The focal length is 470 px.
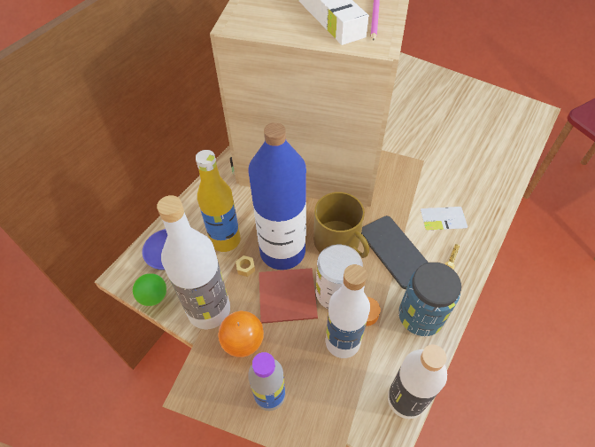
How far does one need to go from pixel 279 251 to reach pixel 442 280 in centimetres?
27.9

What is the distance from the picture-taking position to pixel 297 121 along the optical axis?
2.665 ft

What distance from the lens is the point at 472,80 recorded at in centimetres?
119.9

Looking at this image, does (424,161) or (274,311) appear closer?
(274,311)

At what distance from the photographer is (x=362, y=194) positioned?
930mm

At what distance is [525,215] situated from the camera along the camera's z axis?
1960mm

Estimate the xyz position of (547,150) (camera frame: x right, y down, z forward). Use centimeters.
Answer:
(118.3, -34.6, 218.1)

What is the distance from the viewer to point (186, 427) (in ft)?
4.899

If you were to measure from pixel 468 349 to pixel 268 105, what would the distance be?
1.235 m

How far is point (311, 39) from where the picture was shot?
0.707 meters

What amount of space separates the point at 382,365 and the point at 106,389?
1.152 m

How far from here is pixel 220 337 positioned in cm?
75.1

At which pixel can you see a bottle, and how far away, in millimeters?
(279, 199), 706 millimeters

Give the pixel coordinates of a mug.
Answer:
[339,218]

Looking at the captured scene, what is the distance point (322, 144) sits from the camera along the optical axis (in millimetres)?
843

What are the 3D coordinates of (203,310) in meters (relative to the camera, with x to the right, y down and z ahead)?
(-0.150, 0.139, 0.751)

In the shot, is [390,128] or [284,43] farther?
[390,128]

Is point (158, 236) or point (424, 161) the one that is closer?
point (158, 236)

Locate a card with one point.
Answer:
(444, 218)

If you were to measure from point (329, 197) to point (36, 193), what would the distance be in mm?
586
